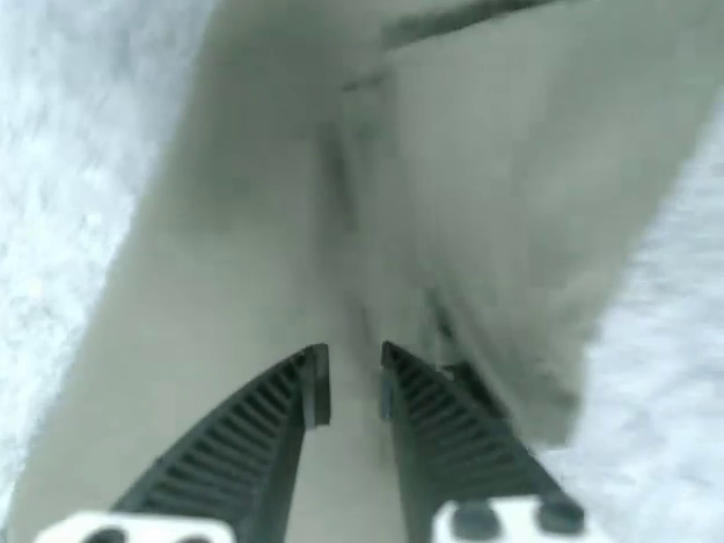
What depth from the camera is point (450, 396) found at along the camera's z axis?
109mm

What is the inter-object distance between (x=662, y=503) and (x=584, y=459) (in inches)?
1.42

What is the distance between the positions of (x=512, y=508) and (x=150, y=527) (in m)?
0.051

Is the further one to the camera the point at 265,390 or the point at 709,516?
the point at 709,516

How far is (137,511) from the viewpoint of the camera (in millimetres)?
80

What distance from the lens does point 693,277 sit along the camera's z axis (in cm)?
15.0

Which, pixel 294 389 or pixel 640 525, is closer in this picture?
pixel 294 389

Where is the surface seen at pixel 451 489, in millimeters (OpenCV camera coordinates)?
(14, 35, 85)

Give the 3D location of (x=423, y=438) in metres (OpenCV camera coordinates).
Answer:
(0.011, 0.031, 0.098)

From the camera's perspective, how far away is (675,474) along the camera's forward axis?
18.2 centimetres

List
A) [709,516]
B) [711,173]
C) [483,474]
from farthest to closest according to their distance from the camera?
[709,516] → [711,173] → [483,474]

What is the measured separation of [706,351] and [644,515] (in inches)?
2.77

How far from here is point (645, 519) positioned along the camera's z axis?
0.192 m

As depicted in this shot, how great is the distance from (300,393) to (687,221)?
0.112 m

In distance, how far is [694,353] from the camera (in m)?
0.161

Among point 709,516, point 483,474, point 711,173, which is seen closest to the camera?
point 483,474

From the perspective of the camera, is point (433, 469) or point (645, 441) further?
point (645, 441)

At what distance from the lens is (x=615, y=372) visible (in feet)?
0.544

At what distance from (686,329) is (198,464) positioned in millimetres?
141

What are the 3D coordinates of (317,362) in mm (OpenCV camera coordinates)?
(-11, 22, 127)

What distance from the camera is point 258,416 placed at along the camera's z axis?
10.4cm

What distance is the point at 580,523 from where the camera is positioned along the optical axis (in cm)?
7.7
